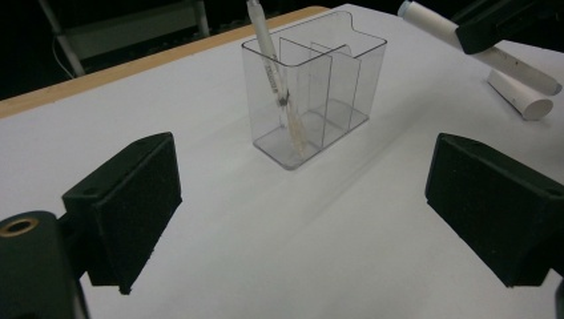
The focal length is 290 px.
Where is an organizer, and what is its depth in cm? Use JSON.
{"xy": [330, 55], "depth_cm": 21.6}
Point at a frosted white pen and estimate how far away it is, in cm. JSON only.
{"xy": [423, 17], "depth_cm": 19.8}
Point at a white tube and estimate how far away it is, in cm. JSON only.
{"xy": [534, 105], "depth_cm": 30.5}
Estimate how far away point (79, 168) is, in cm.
27.7
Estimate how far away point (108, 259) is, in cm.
6.3
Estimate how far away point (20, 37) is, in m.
1.34
